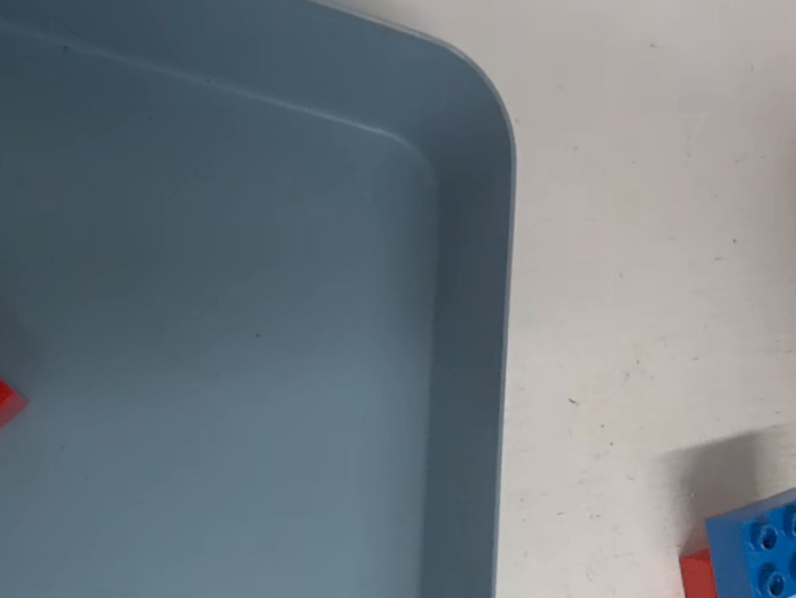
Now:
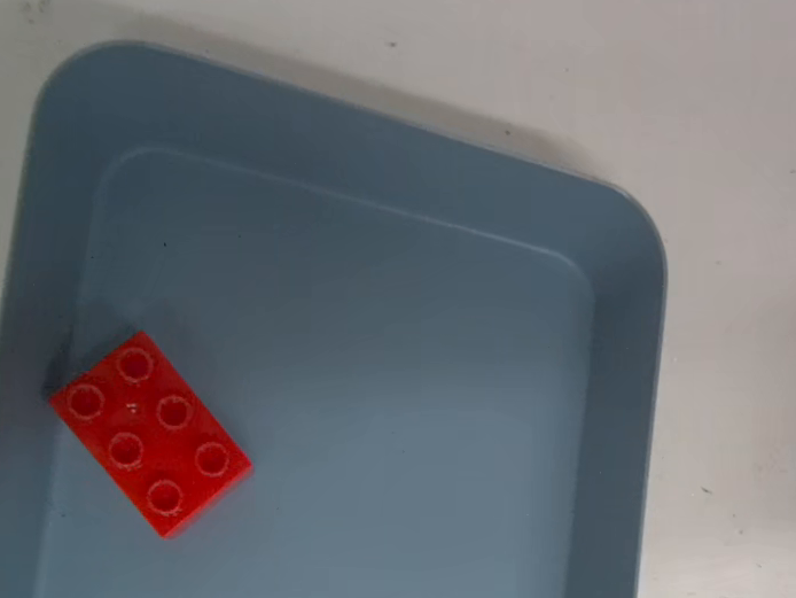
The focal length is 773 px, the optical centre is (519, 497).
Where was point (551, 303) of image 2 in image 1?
[387, 193]
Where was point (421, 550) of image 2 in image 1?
[251, 486]
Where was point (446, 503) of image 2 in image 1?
[277, 430]
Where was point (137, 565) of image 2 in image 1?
out of view
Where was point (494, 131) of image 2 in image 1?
out of view
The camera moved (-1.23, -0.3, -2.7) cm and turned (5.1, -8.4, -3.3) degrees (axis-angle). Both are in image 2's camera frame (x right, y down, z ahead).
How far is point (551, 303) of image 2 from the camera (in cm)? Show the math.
In image 1: (387, 193)
Lens distortion: small, but non-square pixels can throw off triangulation
Estimated depth ≈ 28.5 cm
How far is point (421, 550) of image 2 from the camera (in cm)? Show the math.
In image 1: (251, 486)
Lens distortion: small
Corrected for the turn = (251, 486) rotated by (-5.1, 8.4, 3.3) degrees = (371, 542)
Shift in x = 371 − 421 = -50 px
Pixels from centre = 371 − 519 = -148 px
Depth = (focal length × move right − pixels from centre × move ahead) ÷ shift = (773 × (-1.23) − (-148) × (-2.7)) ÷ (-50) = (-950.79 − 399.6) ÷ (-50) = -1350.39 ÷ (-50) = 27.0 cm
